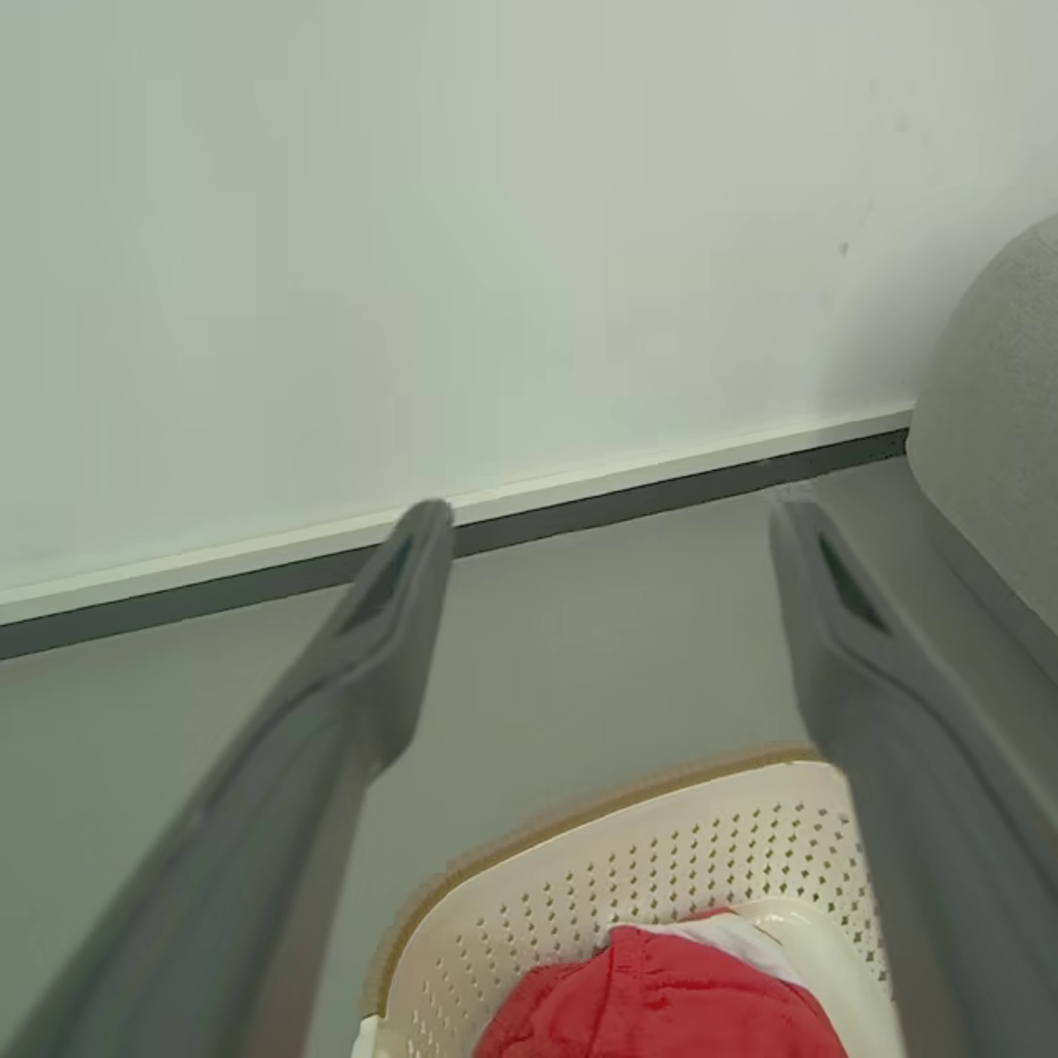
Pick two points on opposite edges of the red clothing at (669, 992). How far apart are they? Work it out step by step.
Physical size ≈ 16.7 cm
Endpoints: (511, 992), (807, 992)
Size in pixels = 807 − 511 = 296 px
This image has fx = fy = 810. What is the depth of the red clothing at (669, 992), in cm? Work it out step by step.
Depth = focal length × physical size / size in pixels = 810 × 16.7 / 296 = 45.7 cm
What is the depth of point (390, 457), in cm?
65.8
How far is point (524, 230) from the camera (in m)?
0.572
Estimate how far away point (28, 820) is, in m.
0.555
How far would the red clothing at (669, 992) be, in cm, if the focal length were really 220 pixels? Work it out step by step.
Depth = focal length × physical size / size in pixels = 220 × 16.7 / 296 = 12.4 cm
